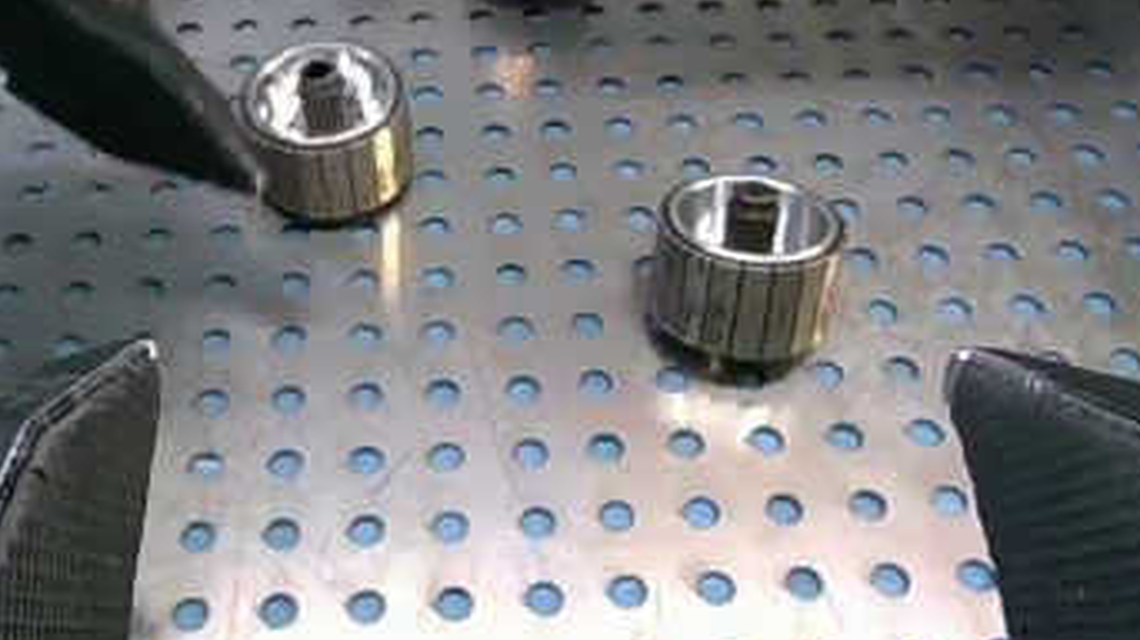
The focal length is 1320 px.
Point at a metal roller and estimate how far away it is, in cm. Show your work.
Location: (745, 245)
Opposite edges: (726, 361), (763, 178)
Apparent size = √((763 - 726)² + (361 - 178)²) = 187 px
Physical size ≈ 3.8 cm
Distance from the camera = focal length × physical size / apparent size = 1320 × 3.8 / 187 = 26.8 cm
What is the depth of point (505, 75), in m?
0.32
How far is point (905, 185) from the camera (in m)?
0.29
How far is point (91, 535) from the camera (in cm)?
8.6
